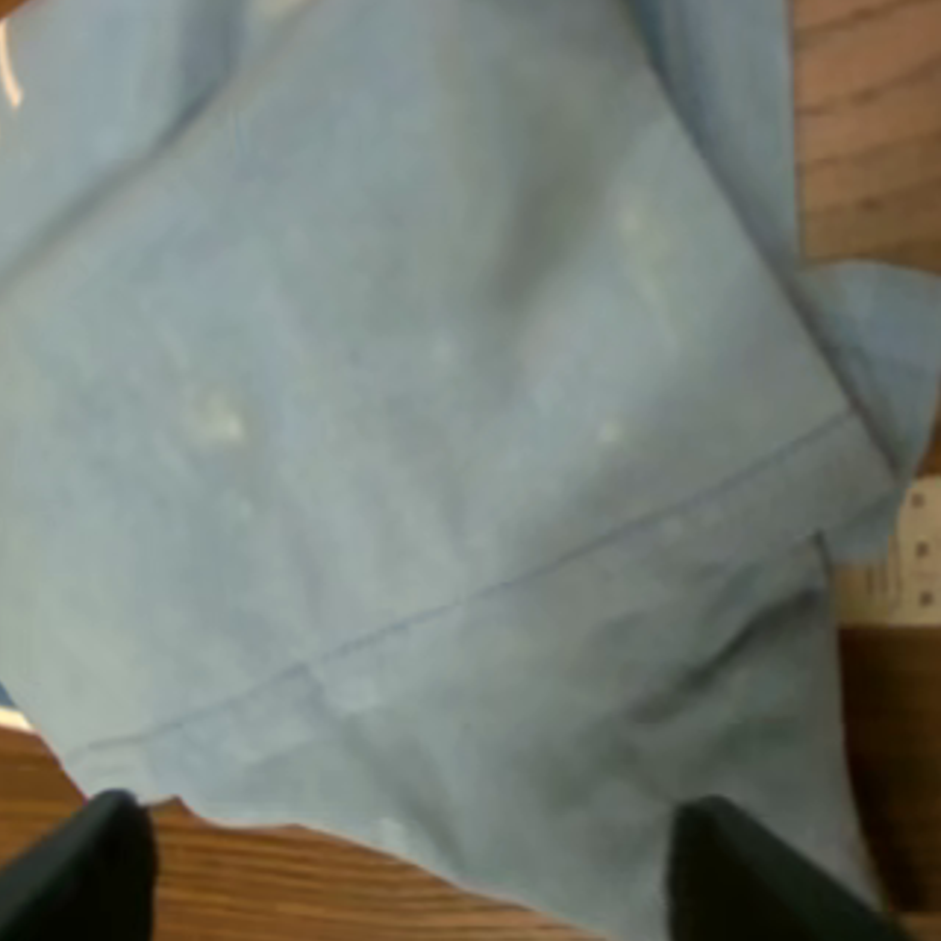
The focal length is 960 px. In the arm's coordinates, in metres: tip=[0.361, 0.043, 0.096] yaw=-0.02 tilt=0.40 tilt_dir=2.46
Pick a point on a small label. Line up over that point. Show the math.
Small label: at (898, 592)
Going straight down, the gripper lands at: (565, 592)
Gap right in the picture ~ 0.059 m
Gap up in the picture ~ 0.003 m
Picture right, in the arm's axes = (cos(yaw), sin(yaw)) = (cos(-0.02), sin(-0.02)) = (1.000, -0.020)
Picture up, in the arm's axes = (-sin(yaw), cos(yaw)) = (0.020, 1.000)
Move = gap right * picture right + gap up * picture up = 0.059 * (1.000, -0.020) + 0.003 * (0.020, 1.000) = (0.059, 0.002) m
New position = tip + move = (0.361, 0.043) + (0.059, 0.002) = (0.420, 0.045) m
Distance to move = sqrt(0.059**2 + 0.002**2) = 0.059 m
Lined up before the move (within 0.02 m)? 0.059 >= 0.02, so no
